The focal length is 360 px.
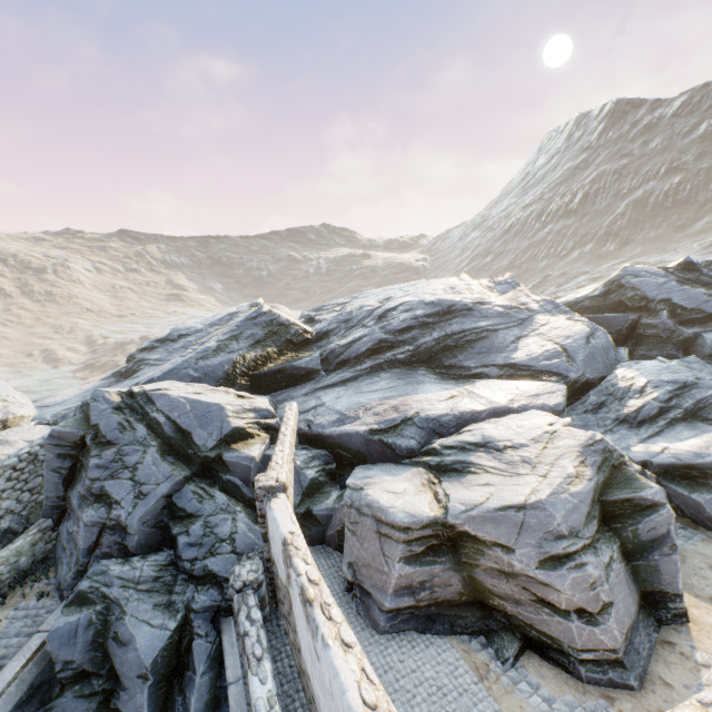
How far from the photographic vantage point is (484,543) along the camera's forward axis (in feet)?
23.9

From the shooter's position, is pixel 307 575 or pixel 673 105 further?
pixel 673 105

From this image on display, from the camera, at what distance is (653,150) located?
7669 centimetres

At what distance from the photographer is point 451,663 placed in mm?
7062

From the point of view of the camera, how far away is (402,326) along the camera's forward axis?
1744 centimetres

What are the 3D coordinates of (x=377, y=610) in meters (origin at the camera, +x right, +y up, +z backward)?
(0.48, -5.68, -7.96)

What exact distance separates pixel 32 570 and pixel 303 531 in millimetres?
7808

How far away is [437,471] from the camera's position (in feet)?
32.9

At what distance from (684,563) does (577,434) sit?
4244mm

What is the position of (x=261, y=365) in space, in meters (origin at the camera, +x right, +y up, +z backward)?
(-4.46, -0.45, -16.88)

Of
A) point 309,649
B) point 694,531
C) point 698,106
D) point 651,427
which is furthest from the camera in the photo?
point 698,106

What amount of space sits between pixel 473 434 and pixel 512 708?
228 inches

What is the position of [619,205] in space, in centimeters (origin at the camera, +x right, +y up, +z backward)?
(5483, 3141, -7419)

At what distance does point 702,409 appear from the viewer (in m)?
12.2

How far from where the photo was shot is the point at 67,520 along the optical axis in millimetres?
10938

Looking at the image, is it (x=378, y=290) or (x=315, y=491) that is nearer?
(x=315, y=491)

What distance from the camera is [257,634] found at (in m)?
6.92

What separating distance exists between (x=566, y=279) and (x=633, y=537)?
68.9 meters

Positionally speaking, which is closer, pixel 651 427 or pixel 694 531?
pixel 694 531

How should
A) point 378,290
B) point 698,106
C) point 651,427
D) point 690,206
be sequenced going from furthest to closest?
point 698,106 → point 690,206 → point 378,290 → point 651,427

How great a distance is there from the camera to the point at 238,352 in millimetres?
15969

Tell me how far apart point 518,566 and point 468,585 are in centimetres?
148

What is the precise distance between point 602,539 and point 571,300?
19.7 metres
